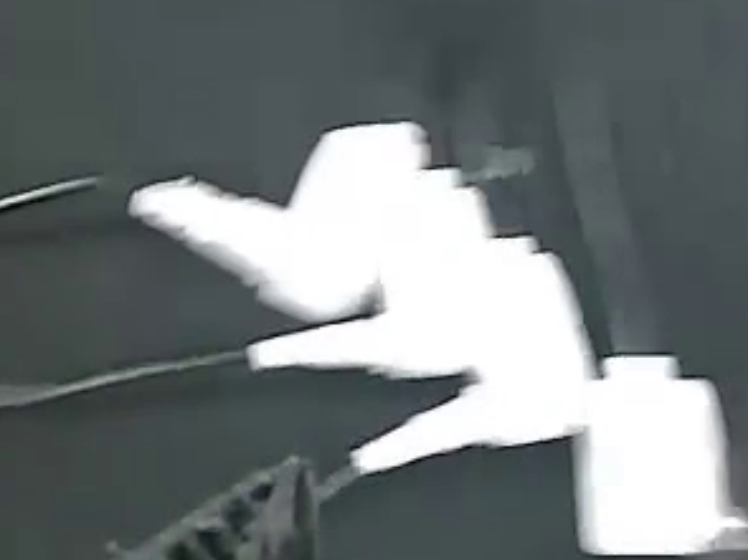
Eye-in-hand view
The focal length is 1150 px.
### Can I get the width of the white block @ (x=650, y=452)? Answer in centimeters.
4.5 cm

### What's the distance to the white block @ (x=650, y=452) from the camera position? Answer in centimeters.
32.8 cm

